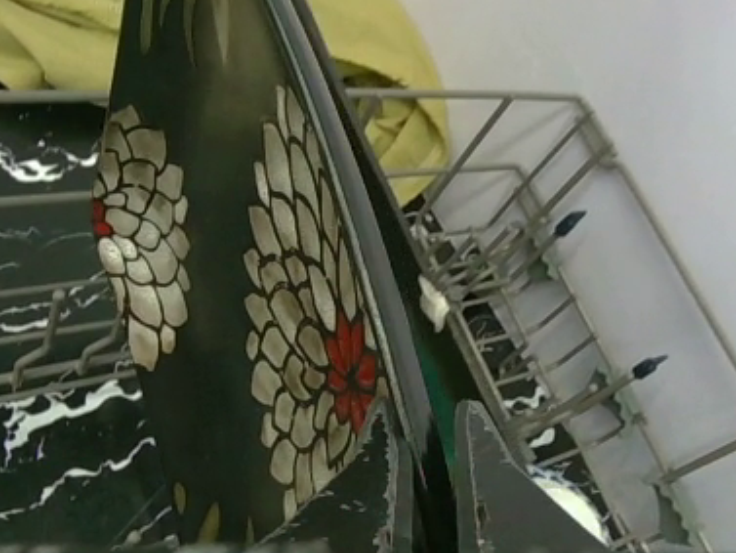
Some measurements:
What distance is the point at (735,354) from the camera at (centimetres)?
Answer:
around 39.8 cm
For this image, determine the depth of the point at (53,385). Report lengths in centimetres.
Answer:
around 41.4 cm
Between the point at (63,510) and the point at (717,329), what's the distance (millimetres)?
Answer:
around 351 mm
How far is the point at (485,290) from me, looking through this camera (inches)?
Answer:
around 21.1 in
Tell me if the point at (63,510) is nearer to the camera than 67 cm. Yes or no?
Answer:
yes
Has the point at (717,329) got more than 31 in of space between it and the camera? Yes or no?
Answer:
no
